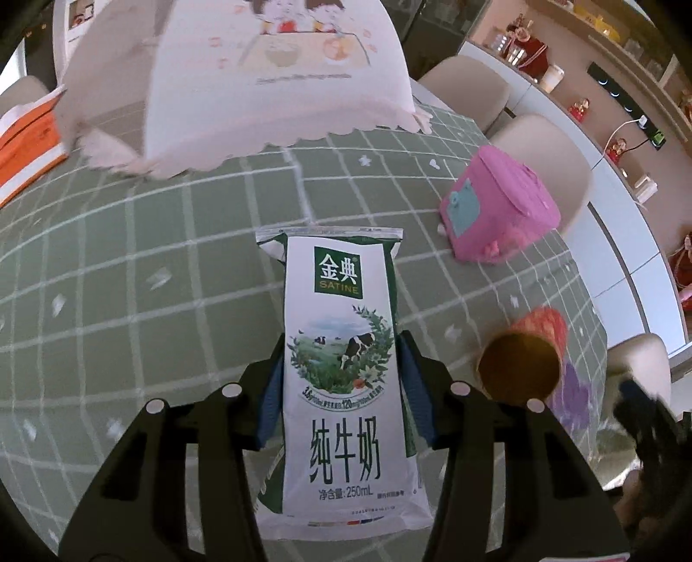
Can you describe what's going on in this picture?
A black gripper is around a white and green milk pack above a table with a grid-patterned covering. Behind it are a pale cover with a cartoon print, a pink container and a reddish cup-like object lying on its side. Beige chairs and white cabinets with shelves are in the background.

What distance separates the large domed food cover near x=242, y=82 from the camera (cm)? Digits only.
19.1

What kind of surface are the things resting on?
a table with a grey-green checked cloth

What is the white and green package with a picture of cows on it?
a pack of Satine pure milk

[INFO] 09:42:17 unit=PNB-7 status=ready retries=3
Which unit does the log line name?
PNB-7

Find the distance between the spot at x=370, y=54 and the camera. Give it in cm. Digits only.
24.9

